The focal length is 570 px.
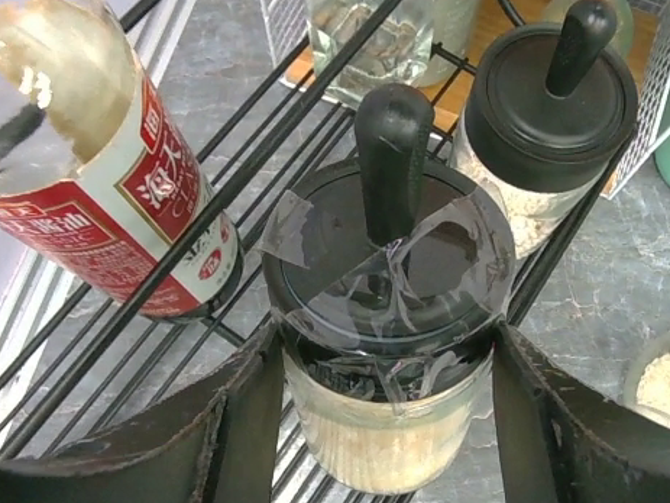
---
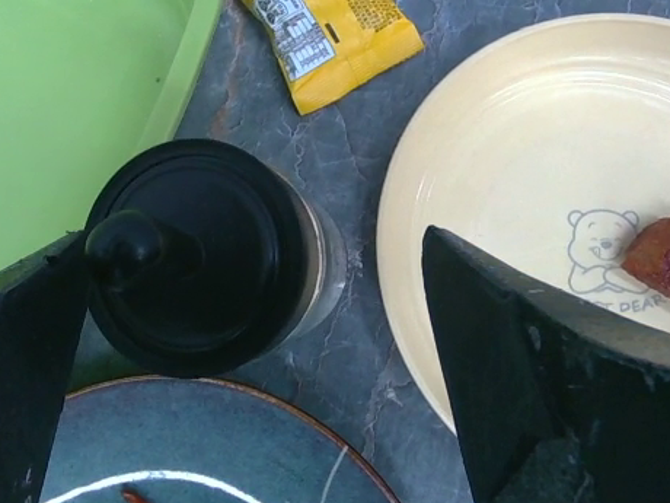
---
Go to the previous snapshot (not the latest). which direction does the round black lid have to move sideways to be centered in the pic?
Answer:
left
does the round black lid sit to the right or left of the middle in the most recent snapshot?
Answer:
left
